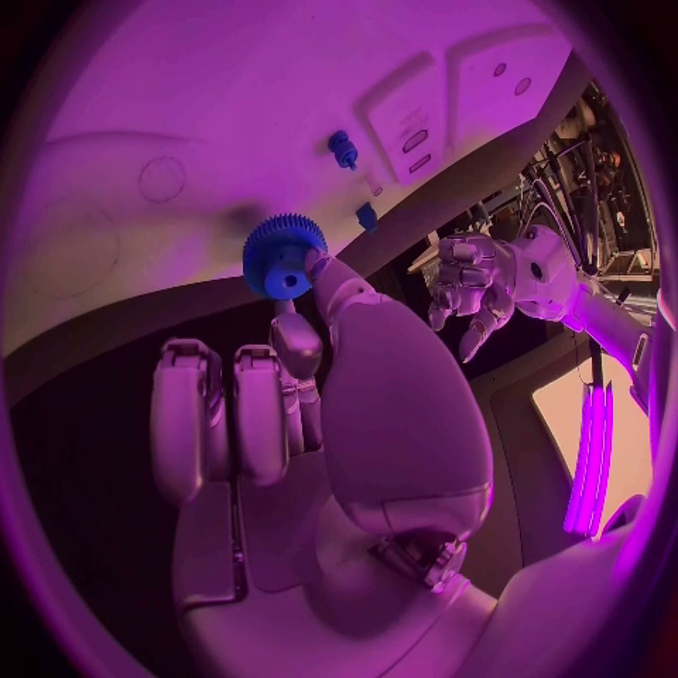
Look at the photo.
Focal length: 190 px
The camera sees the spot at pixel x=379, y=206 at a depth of 213 mm.
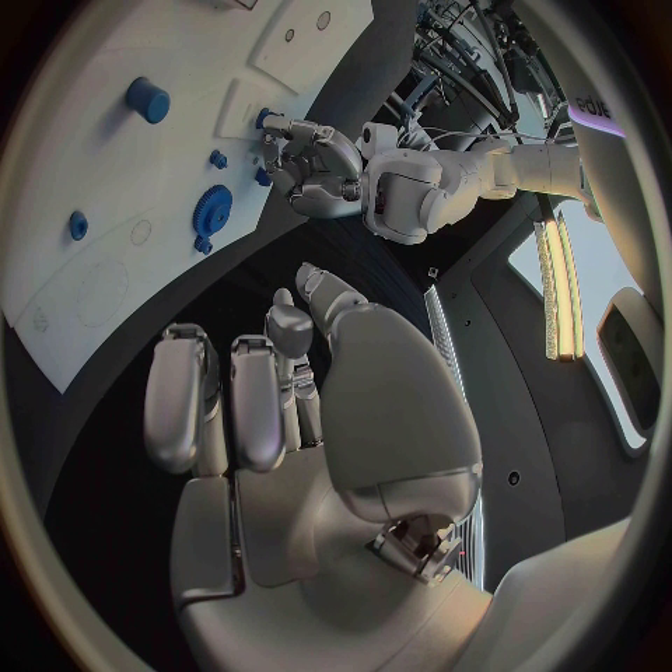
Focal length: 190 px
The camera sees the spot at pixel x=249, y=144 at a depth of 180 mm.
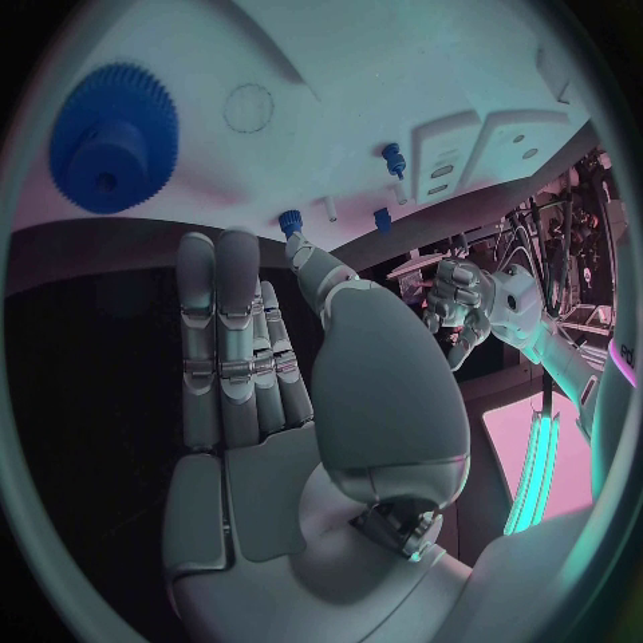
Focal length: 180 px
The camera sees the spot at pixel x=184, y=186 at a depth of 79 mm.
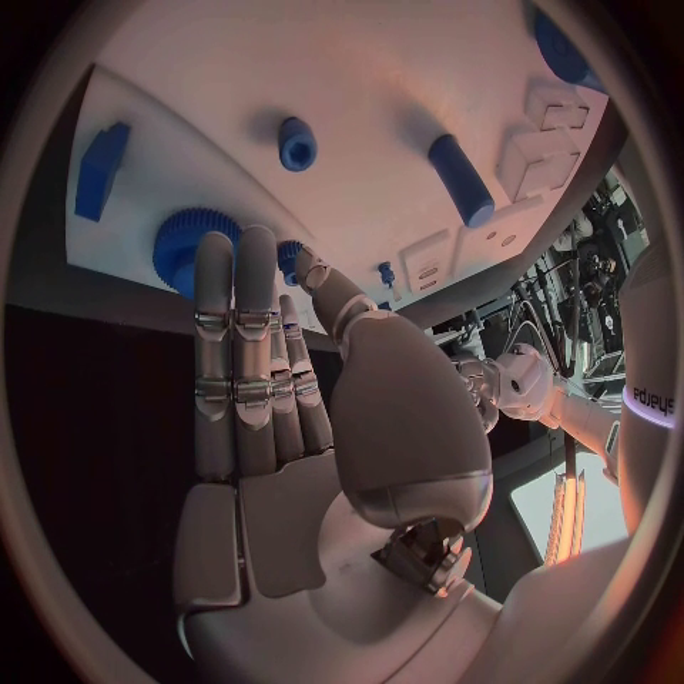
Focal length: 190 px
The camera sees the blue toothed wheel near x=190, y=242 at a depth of 79 mm.
